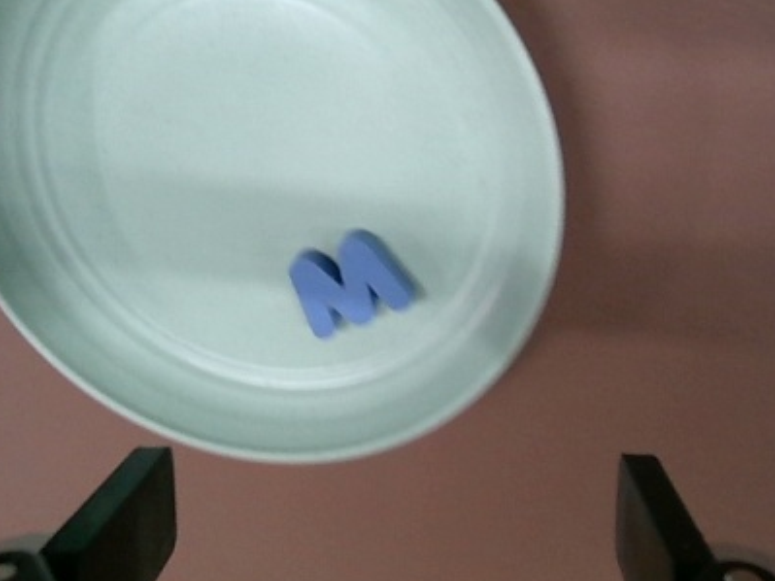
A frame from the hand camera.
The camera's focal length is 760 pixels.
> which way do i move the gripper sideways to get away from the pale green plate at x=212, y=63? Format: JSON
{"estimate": "right"}
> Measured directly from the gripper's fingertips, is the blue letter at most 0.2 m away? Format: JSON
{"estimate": true}
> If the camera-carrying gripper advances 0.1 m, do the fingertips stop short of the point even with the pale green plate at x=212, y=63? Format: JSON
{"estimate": false}
